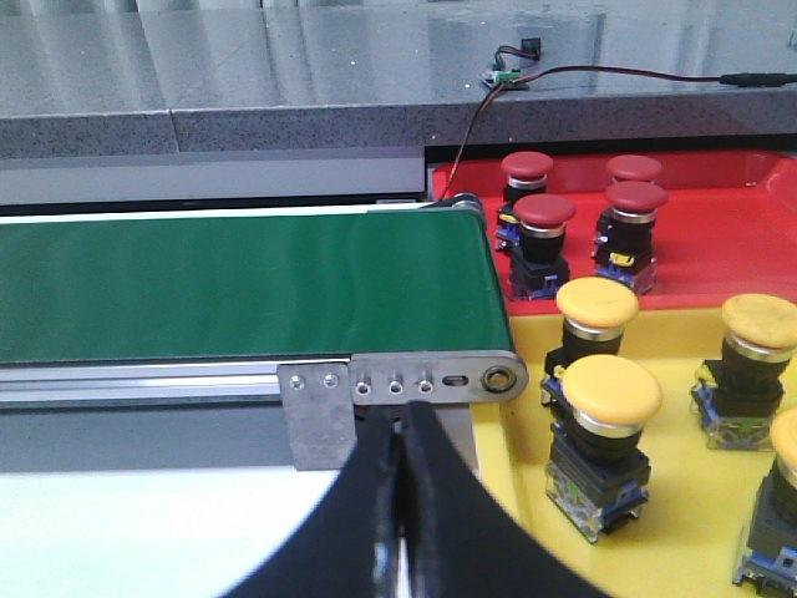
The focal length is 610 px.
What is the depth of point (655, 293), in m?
0.44
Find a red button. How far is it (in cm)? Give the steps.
Pixel: (543, 211)
Edge pixels: (513, 210), (574, 210)
Size in pixels = 574 − 513 = 61 px
True size ≈ 3.7 cm
Depth = focal length × true size / size in pixels = 610 × 3.7 / 61 = 37.0 cm
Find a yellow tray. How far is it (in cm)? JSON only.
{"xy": [676, 551], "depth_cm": 26.9}
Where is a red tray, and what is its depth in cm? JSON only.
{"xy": [726, 227], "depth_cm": 51.2}
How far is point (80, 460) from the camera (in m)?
0.33
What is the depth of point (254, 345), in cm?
29.3
